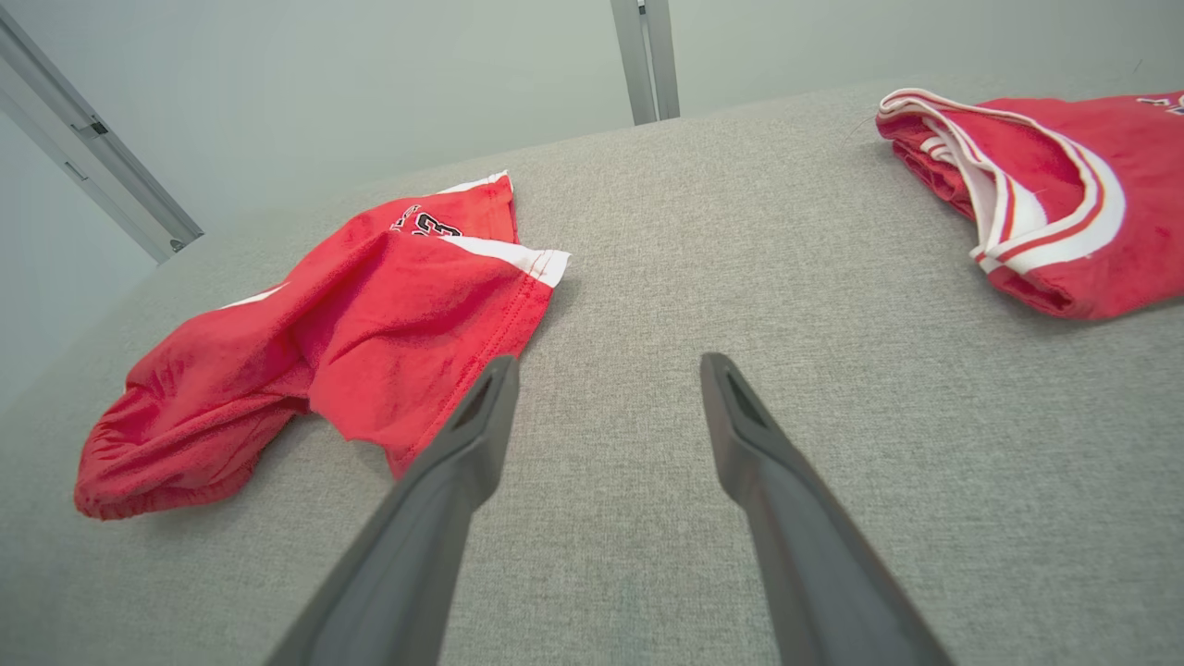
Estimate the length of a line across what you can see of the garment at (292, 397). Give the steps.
True span ≈ 24.9 cm
Endpoints: (101, 517), (530, 250)
Span in pixels = sqrt((530 - 101)^2 + (517 - 250)^2) = 505 px
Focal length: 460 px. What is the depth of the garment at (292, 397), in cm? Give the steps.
Depth = focal length * true span / span in pixels = 460 * 24.9 / 505 = 22.7 cm
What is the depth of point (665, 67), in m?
0.685
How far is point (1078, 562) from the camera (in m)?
0.140
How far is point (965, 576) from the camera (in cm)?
14.7
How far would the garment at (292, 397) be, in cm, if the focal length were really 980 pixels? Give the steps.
Depth = focal length * true span / span in pixels = 980 * 24.9 / 505 = 48.3 cm
